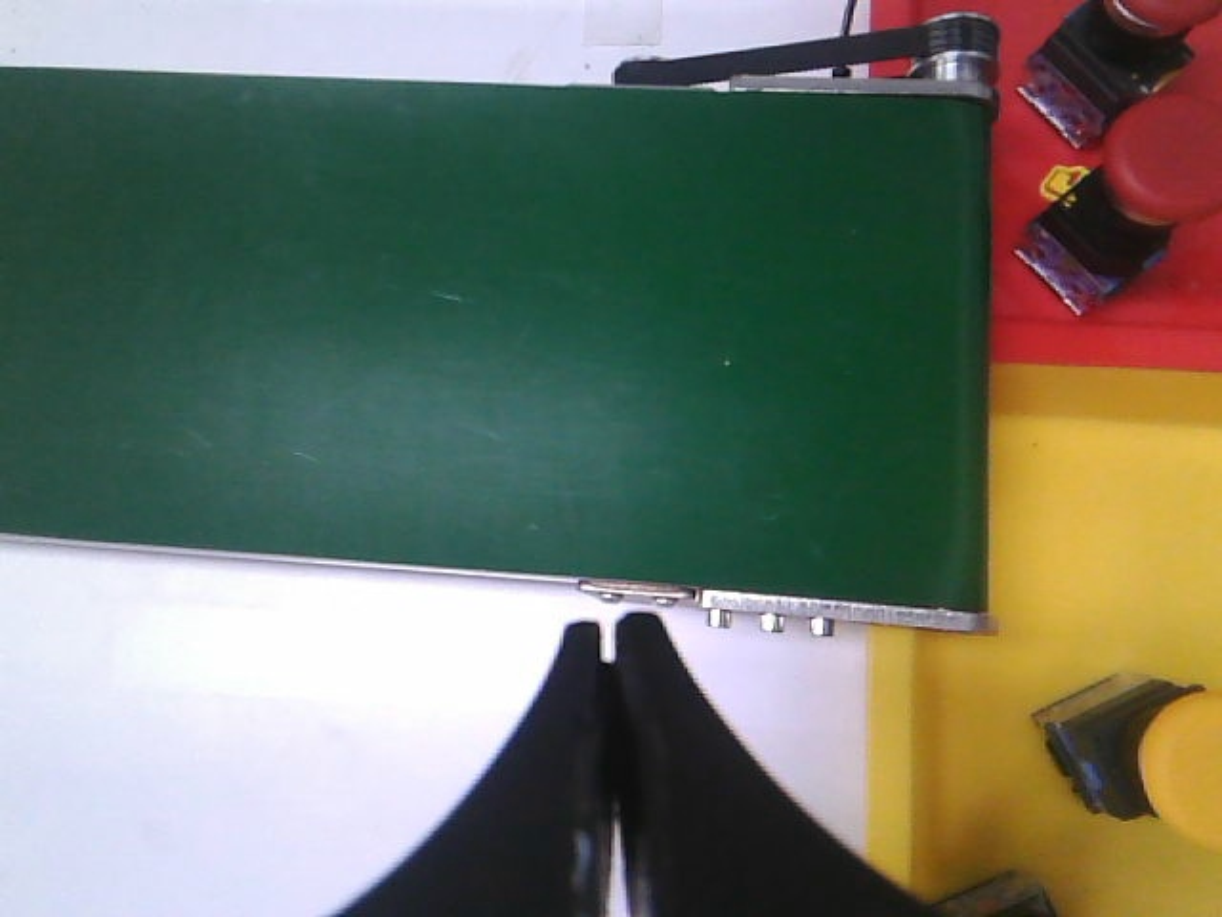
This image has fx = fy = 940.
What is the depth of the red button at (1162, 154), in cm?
27.2
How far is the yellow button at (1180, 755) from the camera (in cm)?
22.8
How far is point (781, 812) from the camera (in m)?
0.073
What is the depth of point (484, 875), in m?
0.065
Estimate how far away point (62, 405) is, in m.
0.282
